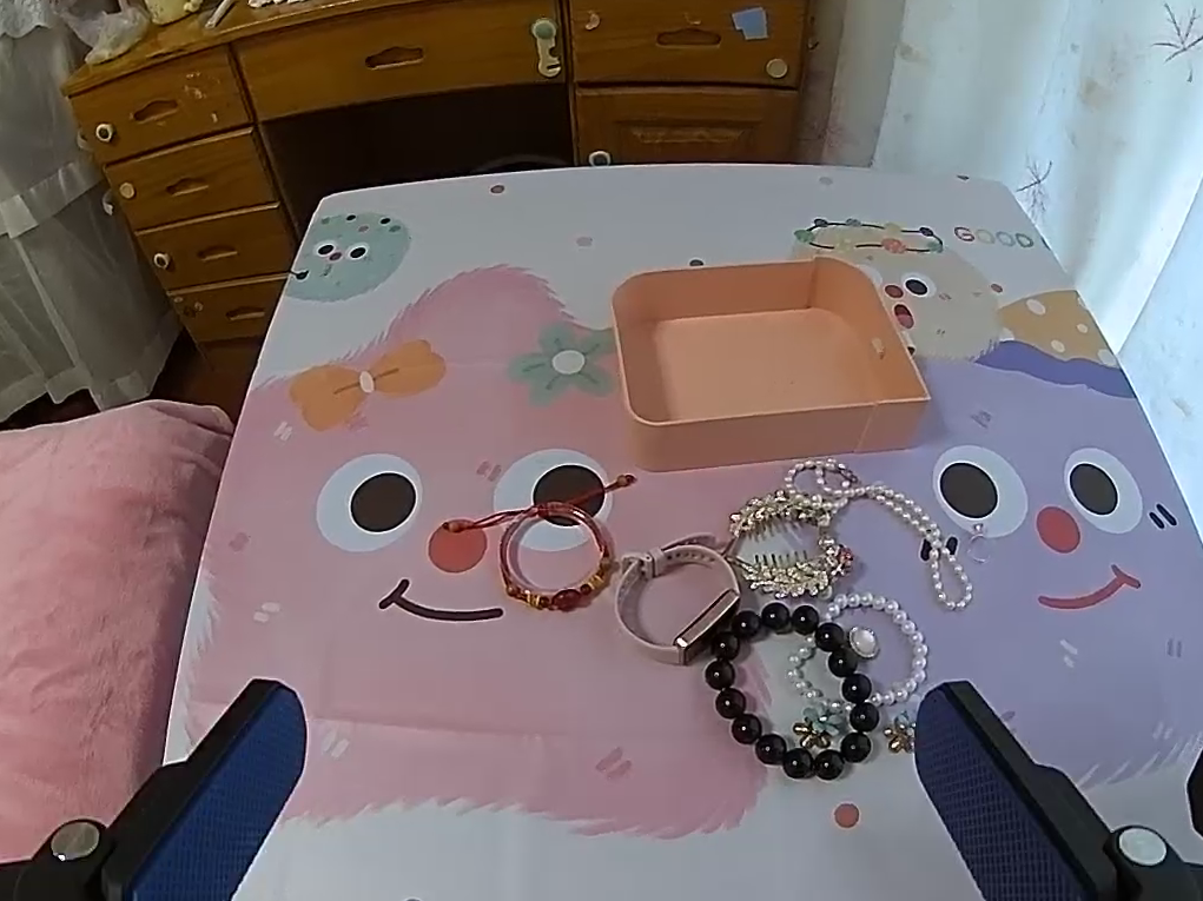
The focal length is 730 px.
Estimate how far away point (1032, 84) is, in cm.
51.0
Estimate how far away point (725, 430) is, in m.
0.399
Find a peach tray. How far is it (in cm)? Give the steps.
Location: (739, 362)
Edges: (621, 375), (904, 346)
Apparent size = √((904 - 621)² + (375 - 346)²) = 284 px
Real size ≈ 18.4 cm
Depth = focal length · real size / apparent size = 730 · 18.4 / 284 = 47.3 cm
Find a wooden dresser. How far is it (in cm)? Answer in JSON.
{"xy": [667, 42], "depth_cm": 87.6}
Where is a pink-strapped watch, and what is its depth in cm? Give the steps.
Location: (700, 548)
Edges: (619, 622), (739, 583)
Apparent size = √((739 - 619)² + (622 - 583)²) = 126 px
Real size ≈ 6.8 cm
Depth = focal length · real size / apparent size = 730 · 6.8 / 126 = 39.4 cm
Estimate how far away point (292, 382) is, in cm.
48.5
